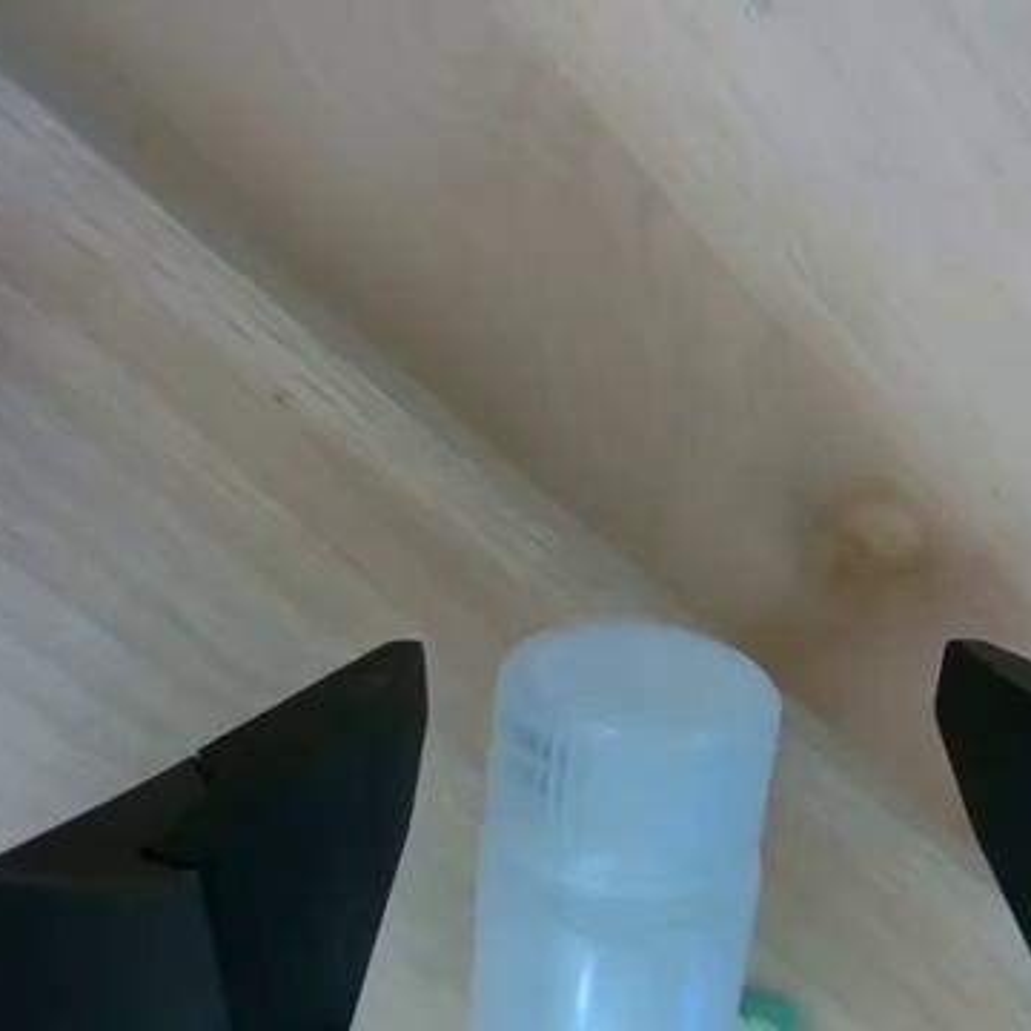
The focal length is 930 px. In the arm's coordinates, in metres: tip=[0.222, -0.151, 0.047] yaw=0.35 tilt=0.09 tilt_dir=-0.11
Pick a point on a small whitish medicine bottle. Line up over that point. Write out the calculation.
Small whitish medicine bottle: at (637, 714)
Going straight down, the gripper lands at: (670, 686)
Error right in the image ~ -0.005 m
Error up in the image ~ 0.004 m
Image right, in the arm's axes = (cos(yaw), sin(yaw)) = (cos(0.35), sin(0.35)) = (0.939, 0.343)
Image up, in the arm's axes = (-sin(yaw), cos(yaw)) = (-0.343, 0.939)
Move = error right * image right + error up * image up = -0.005 * (0.939, 0.343) + 0.004 * (-0.343, 0.939) = (-0.006, 0.002) m
New position = tip + move = (0.222, -0.151) + (-0.006, 0.002) = (0.216, -0.149) m
Distance to move = sqrt((-0.006)**2 + 0.002**2) = 0.006 m
Already lined up (within 0.02 m)? 0.006 < 0.02, so yes
